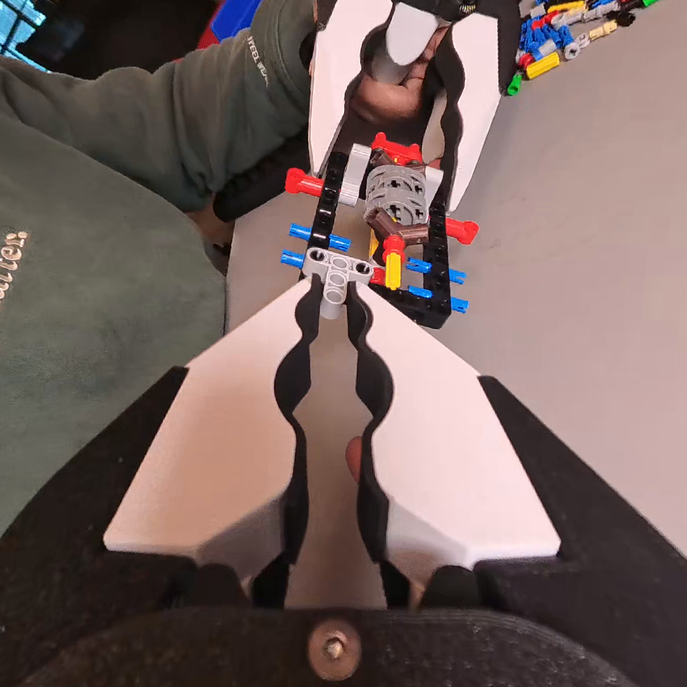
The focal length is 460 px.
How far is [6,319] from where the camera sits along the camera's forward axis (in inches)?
11.03

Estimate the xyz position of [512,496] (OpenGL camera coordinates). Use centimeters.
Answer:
(2.5, -2.3, -7.1)

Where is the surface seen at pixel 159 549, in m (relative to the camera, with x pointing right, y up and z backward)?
(-0.025, -0.028, -0.064)

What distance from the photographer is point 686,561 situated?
13.4cm

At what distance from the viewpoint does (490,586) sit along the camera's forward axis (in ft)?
0.20

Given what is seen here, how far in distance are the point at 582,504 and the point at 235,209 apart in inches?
18.41

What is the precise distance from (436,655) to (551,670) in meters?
0.01

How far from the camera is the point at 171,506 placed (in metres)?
0.07

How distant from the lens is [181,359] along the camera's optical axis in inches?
13.29

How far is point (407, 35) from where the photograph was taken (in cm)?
24.1

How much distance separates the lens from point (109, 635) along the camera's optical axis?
53 mm

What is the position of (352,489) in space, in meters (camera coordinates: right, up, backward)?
(0.004, -0.072, -0.232)

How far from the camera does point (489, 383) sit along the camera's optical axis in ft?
0.31

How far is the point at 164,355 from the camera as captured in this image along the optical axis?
32.9cm

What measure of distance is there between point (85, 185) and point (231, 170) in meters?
0.14
